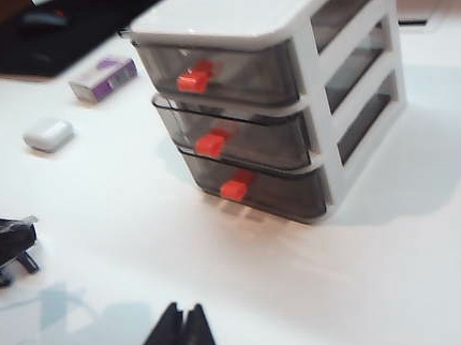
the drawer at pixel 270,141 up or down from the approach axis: down
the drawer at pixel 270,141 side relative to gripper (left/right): right
